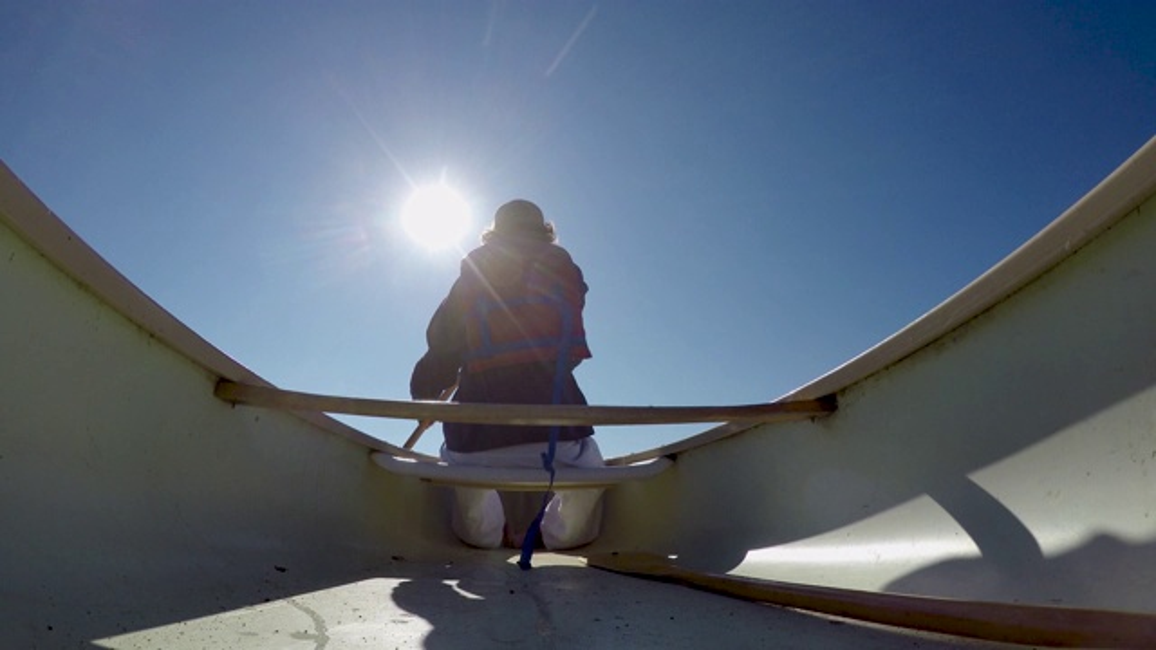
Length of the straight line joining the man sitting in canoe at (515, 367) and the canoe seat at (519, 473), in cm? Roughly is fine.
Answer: roughly 42 cm
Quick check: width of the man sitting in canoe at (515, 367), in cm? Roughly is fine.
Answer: My estimate is 54 cm.
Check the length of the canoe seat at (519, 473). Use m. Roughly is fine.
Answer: 0.76 m, roughly.
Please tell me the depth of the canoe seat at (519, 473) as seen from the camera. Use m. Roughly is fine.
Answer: About 2.06 m from the camera.
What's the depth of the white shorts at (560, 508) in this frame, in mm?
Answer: 2417 mm.
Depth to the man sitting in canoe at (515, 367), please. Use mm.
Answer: That's 2390 mm.
